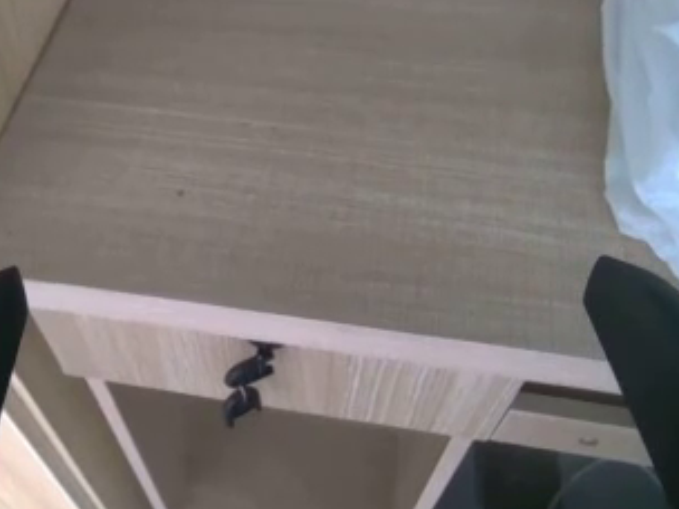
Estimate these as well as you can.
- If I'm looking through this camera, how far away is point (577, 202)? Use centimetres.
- Estimated at 42.5cm.
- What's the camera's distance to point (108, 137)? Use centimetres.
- Depth: 41.9cm.
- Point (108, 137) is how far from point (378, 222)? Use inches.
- ~6.5in
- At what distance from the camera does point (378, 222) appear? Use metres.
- Roughly 0.404m.
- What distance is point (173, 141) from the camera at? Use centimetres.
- 42.2cm from the camera.
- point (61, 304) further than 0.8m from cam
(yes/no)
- No
